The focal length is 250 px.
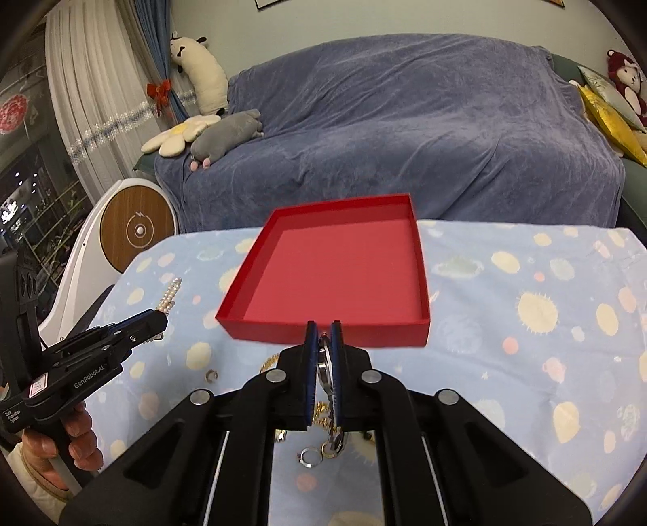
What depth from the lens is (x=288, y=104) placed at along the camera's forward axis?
47.73 inches

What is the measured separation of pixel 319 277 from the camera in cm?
35.5

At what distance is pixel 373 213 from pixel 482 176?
536 millimetres

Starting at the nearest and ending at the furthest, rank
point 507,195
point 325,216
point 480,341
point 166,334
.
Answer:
point 480,341 < point 166,334 < point 325,216 < point 507,195

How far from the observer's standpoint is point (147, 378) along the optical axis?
275 mm

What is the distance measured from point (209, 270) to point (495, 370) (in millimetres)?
470

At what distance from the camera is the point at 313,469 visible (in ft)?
0.552

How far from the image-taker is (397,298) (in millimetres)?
294

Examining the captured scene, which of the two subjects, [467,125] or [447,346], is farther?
[467,125]

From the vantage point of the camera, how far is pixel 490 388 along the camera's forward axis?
0.180m

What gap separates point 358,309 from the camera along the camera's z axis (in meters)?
0.299

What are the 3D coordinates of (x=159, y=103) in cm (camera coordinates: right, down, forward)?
(-114.3, -110.9, 118.5)

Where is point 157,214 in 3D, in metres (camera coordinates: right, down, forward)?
(-0.852, -0.245, 1.050)

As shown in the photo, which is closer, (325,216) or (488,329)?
(488,329)

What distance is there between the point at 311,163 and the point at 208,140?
62.5cm

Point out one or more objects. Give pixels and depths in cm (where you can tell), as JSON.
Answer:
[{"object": "silver watch", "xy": [324, 363]}, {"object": "ring", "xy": [211, 375]}, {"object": "empty red box", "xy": [343, 270], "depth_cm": 35.5}, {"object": "pearls", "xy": [170, 293]}, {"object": "blue-covered sofa", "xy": [404, 121], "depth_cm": 86.3}]

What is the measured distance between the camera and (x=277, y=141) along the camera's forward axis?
1.038m

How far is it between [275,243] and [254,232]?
4.07 inches
